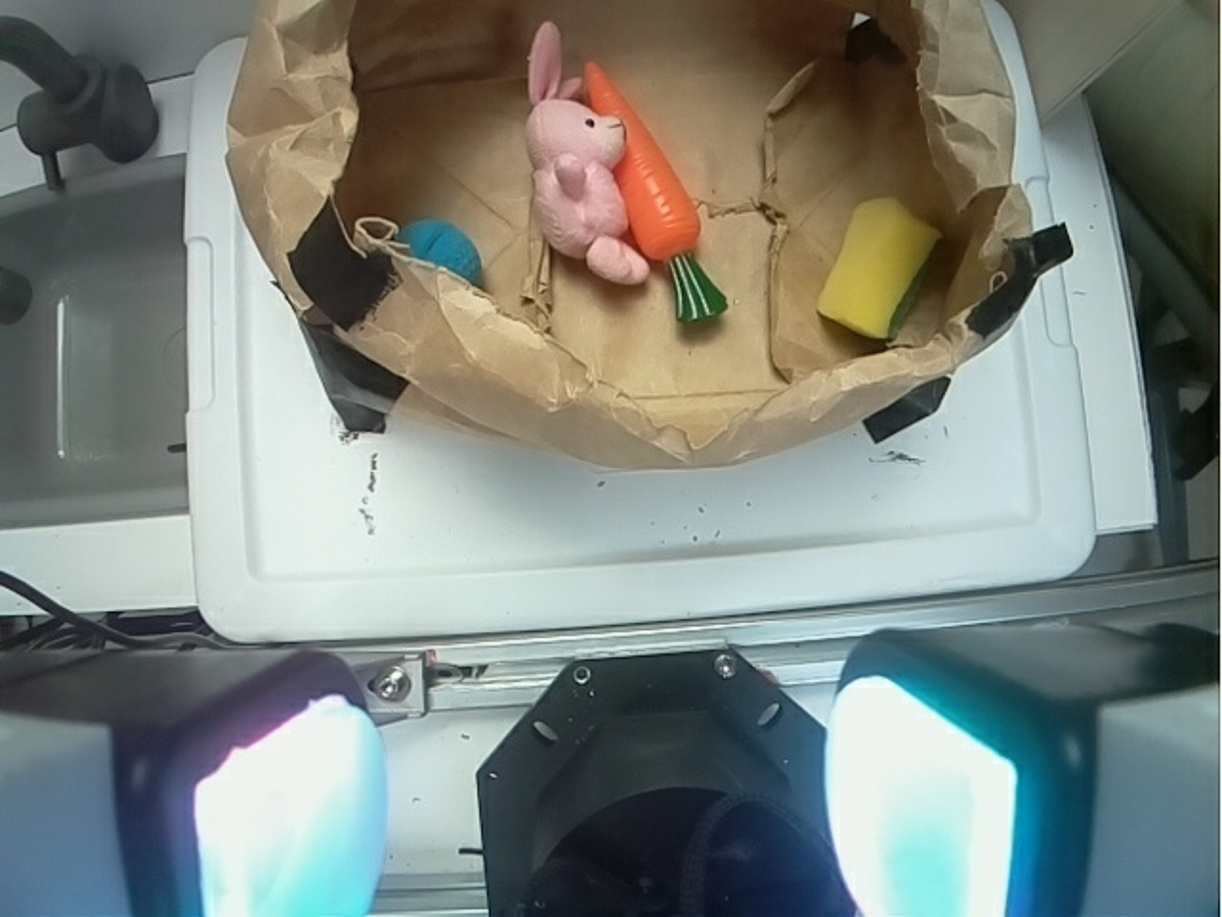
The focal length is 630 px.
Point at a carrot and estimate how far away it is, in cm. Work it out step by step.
Position in the image: (648, 193)
Edge pixels: (624, 96), (695, 322)
Span in pixels = sqrt((695 - 624)^2 + (322 - 96)^2) = 237 px
Real span ≈ 10.6 cm
Distance = focal length * real span / span in pixels = 630 * 10.6 / 237 = 28.2 cm
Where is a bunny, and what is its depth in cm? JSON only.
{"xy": [573, 165], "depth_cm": 23.6}
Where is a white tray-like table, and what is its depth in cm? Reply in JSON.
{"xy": [631, 535], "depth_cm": 28.0}
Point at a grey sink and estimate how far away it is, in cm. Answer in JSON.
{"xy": [96, 363], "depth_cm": 34.8}
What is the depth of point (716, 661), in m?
0.257
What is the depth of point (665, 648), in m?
0.273
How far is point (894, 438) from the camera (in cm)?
28.0
